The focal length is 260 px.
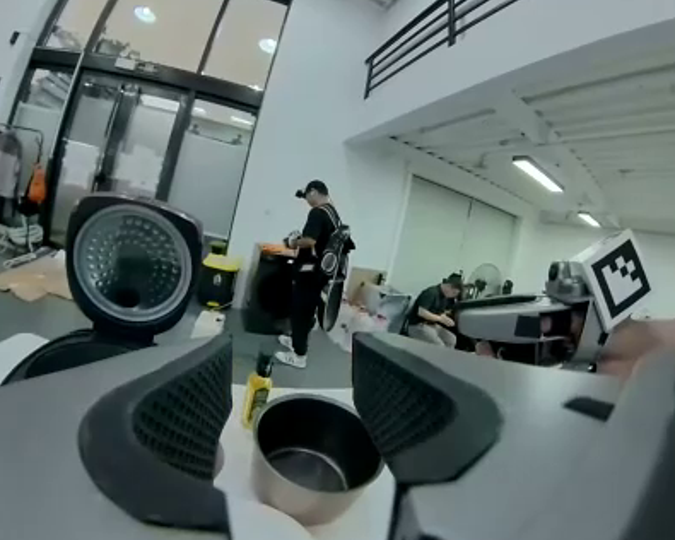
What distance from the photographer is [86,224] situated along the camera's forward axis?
320 millimetres

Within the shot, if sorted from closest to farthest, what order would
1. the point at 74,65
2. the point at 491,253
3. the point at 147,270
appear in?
1. the point at 147,270
2. the point at 74,65
3. the point at 491,253

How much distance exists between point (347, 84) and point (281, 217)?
6.715ft

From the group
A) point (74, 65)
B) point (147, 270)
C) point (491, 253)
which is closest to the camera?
point (147, 270)

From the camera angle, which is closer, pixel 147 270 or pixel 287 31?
pixel 147 270

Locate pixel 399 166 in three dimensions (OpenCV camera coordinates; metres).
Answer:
(0.936, -1.469, 3.557)

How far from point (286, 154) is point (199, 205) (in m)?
1.289

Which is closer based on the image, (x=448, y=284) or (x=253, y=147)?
(x=253, y=147)

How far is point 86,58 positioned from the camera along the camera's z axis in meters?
1.536

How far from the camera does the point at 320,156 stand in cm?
303.8

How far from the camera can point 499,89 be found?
53.02 inches

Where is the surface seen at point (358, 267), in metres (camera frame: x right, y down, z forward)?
(0.286, -0.032, 3.660)

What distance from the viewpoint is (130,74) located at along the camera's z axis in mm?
1894

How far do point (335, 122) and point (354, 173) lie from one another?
0.732 m

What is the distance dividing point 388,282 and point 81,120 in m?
4.841

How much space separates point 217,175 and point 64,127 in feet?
7.137

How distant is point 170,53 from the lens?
6.764 feet

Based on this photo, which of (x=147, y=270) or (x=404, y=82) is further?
(x=404, y=82)

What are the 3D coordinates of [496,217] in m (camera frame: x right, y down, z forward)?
(3.288, -0.928, 4.956)

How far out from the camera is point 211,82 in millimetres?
2384

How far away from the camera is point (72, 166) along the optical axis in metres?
1.957

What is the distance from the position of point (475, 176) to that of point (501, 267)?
218.5cm

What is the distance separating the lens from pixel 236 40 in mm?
2363
